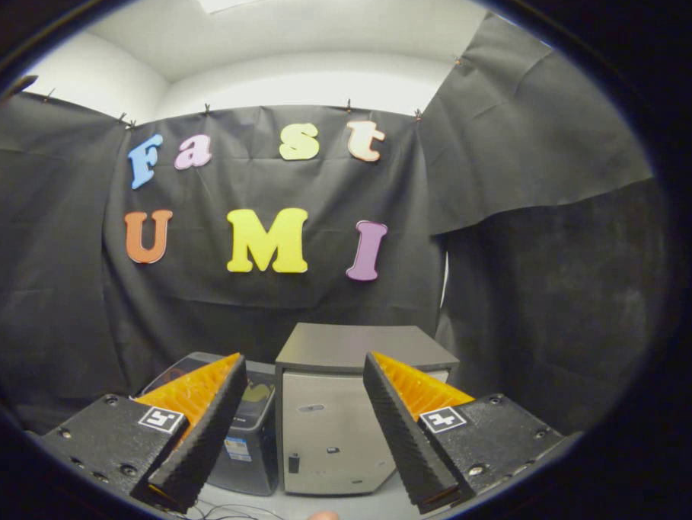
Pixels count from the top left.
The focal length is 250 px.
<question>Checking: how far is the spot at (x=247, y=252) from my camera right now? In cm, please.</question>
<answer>100.4 cm</answer>
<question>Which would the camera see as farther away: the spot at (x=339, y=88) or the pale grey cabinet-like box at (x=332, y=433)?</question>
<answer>the spot at (x=339, y=88)</answer>
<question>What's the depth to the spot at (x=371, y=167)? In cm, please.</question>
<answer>109.0 cm</answer>
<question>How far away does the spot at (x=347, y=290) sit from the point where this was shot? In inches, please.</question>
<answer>42.2 in</answer>
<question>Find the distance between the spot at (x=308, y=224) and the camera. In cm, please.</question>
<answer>103.8 cm</answer>
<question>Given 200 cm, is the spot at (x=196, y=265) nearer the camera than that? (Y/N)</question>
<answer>Y</answer>
